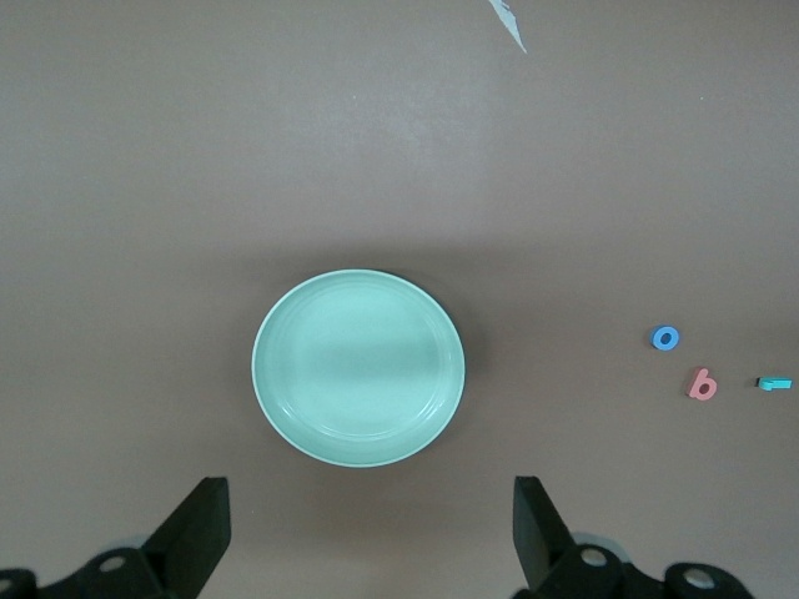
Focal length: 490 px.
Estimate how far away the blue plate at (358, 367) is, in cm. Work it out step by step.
Physical span ≈ 19.8 cm
Edge pixels: (252, 368), (463, 368)
Apparent span = 463 - 252 = 211 px
Depth = focal length · physical span / apparent span = 490 · 19.8 / 211 = 46.0 cm
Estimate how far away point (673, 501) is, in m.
0.522
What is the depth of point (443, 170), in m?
0.433
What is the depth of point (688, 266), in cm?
45.8
